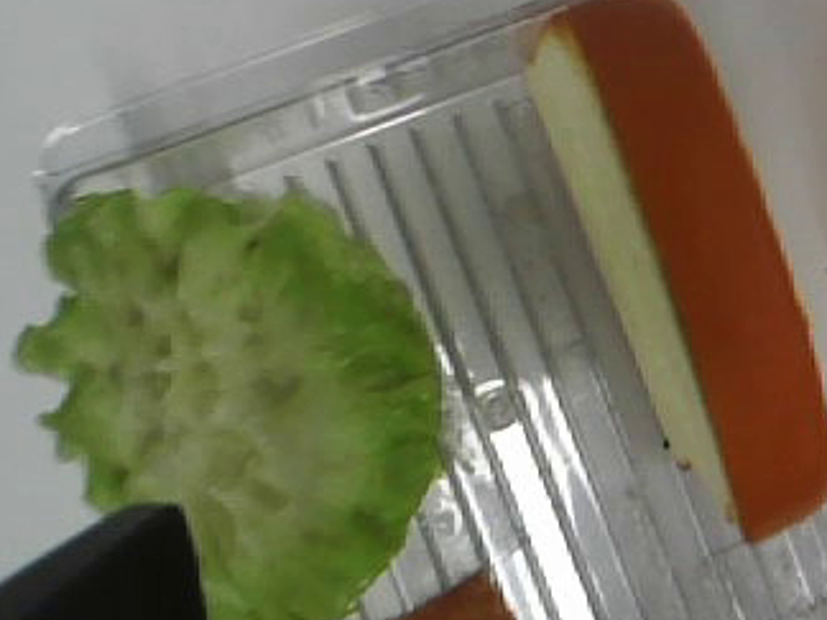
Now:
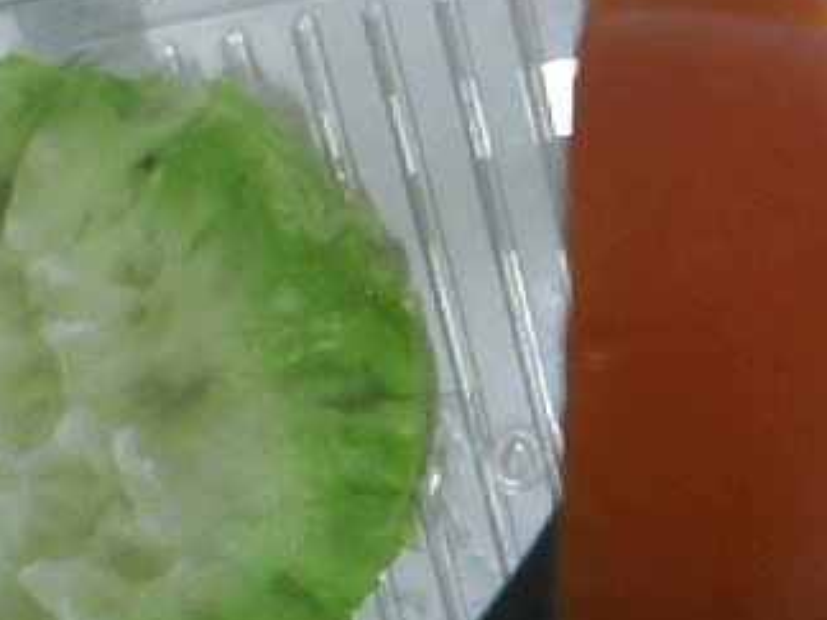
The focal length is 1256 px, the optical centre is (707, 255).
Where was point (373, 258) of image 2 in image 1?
[390, 291]
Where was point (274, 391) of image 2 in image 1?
[338, 384]
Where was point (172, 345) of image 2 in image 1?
[275, 358]
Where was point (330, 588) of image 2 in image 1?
[387, 512]
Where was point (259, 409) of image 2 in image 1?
[331, 395]
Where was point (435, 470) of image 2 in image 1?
[445, 427]
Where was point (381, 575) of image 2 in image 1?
[420, 500]
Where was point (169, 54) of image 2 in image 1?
[251, 189]
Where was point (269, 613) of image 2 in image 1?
[350, 536]
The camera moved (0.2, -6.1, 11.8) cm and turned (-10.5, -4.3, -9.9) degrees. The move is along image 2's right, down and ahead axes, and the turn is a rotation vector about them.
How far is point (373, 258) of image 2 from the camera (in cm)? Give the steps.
In image 1: (390, 291)
Lens distortion: small
Corrected for the turn = (390, 291) rotated by (10.5, 4.3, 9.9) degrees = (503, 14)
Disparity in y = 14 − 258 = -244 px
Pixels from centre = 14 − 255 = -241 px
Depth = (focal length × move down − pixels from centre × move ahead) ÷ disparity = (1256 × (-6.1) − (-241) × 11.8) ÷ (-244) = (-7661.6 − (-2843.8)) ÷ (-244) = -4817.8 ÷ (-244) = 19.7 cm
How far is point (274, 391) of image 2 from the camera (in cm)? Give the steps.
In image 1: (338, 384)
Lens distortion: small
Corrected for the turn = (338, 384) rotated by (10.5, 4.3, 9.9) degrees = (441, 98)
Disparity in y = 98 − 391 = -293 px
Pixels from centre = 98 − 255 = -157 px
Depth = (focal length × move down − pixels from centre × move ahead) ÷ disparity = (1256 × (-6.1) − (-157) × 11.8) ÷ (-293) = (-7661.6 − (-1852.6)) ÷ (-293) = -5809 ÷ (-293) = 19.8 cm
